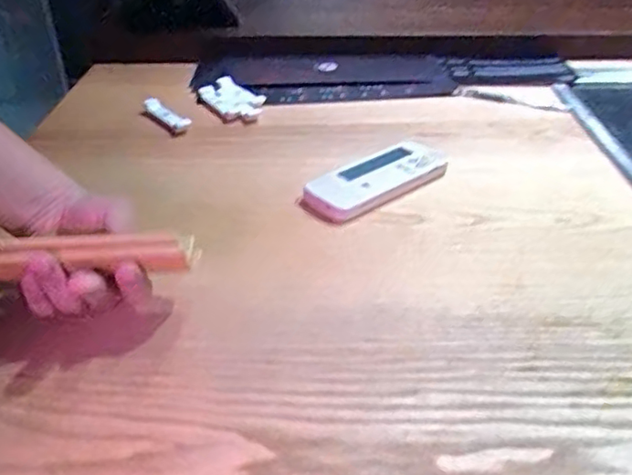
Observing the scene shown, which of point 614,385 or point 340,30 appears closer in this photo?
point 614,385

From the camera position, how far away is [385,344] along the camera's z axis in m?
0.430

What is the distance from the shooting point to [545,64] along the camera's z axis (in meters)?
0.882

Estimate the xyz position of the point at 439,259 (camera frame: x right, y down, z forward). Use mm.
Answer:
(105, 19, 522)

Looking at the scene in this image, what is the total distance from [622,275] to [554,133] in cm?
26.3

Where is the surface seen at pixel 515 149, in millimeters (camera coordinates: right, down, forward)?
(217, -96, 666)

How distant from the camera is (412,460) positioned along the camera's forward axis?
35.9cm

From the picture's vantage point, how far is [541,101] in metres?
0.781

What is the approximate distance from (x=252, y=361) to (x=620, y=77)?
73.8cm

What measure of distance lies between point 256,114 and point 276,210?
202mm

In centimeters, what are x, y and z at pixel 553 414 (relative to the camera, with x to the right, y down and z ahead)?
(14.8, 11.1, 38.4)

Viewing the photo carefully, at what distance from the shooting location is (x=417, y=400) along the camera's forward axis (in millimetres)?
394

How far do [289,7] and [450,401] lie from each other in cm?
97.5

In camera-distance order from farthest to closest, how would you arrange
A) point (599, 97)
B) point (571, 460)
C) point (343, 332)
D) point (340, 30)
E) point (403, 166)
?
point (340, 30) > point (599, 97) > point (403, 166) > point (343, 332) > point (571, 460)

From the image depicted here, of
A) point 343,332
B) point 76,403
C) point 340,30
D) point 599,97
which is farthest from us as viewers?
point 340,30

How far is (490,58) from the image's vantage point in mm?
875

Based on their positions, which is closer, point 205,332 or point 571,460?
point 571,460

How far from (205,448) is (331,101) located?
533 mm

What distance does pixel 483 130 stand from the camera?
71.3 centimetres

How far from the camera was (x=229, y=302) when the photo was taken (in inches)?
18.89

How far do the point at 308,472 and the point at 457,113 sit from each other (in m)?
0.518

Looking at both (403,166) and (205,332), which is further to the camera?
(403,166)

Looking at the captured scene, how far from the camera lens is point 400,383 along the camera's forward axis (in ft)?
1.321
